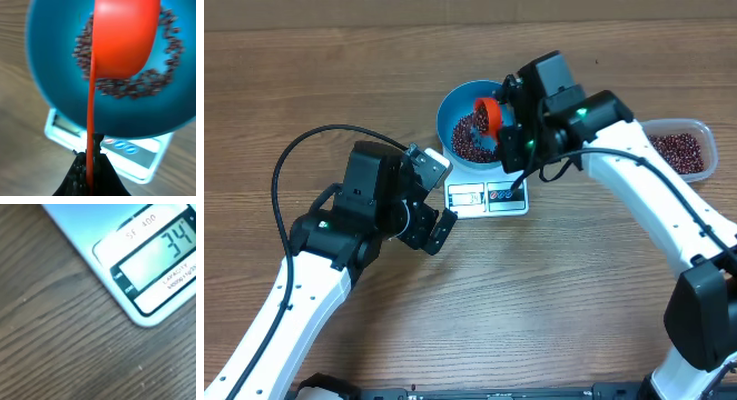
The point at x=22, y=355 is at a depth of 260 mm.
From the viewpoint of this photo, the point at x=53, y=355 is 258 mm away.
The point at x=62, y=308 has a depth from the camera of 261 mm.
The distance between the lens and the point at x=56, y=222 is 248 mm.
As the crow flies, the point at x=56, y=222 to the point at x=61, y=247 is 23 mm.
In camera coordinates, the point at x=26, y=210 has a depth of 273 mm.
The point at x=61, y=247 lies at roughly 267 mm from the camera.
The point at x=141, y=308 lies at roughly 239 mm from the camera.
